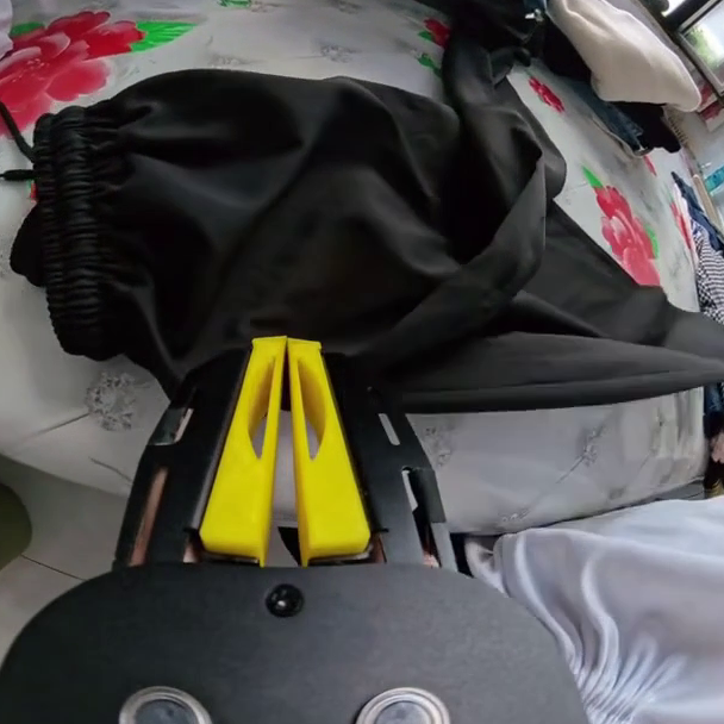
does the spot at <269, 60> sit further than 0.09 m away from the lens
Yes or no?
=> yes
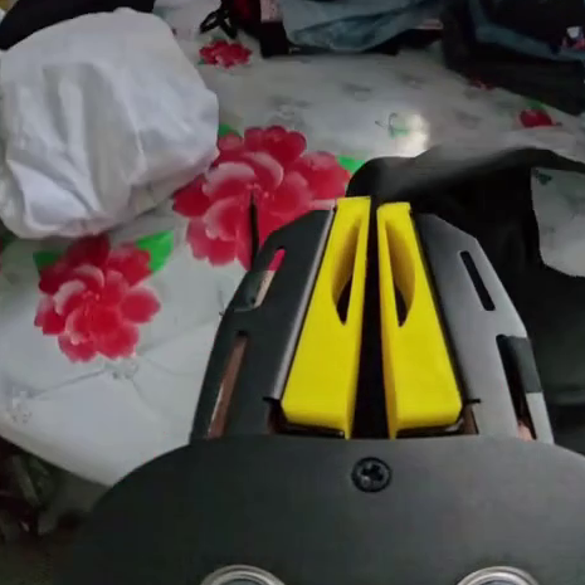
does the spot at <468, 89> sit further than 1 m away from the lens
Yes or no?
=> no
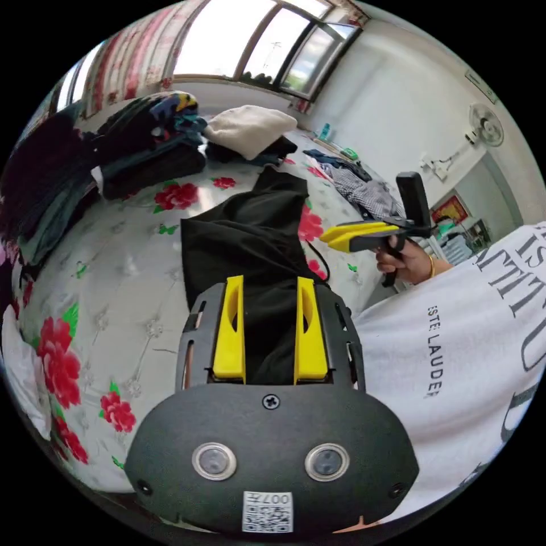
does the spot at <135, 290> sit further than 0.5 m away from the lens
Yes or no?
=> no
